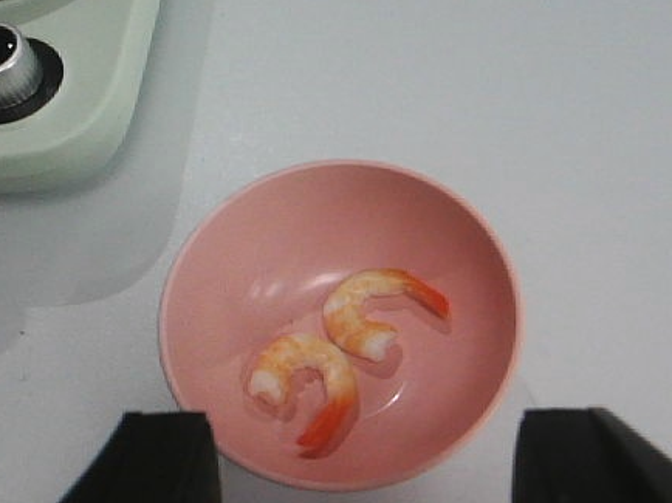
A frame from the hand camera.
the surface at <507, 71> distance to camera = 42.3 centimeters
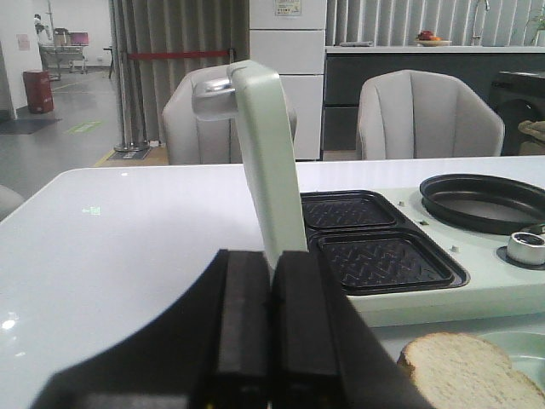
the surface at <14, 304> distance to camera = 44.6 centimeters
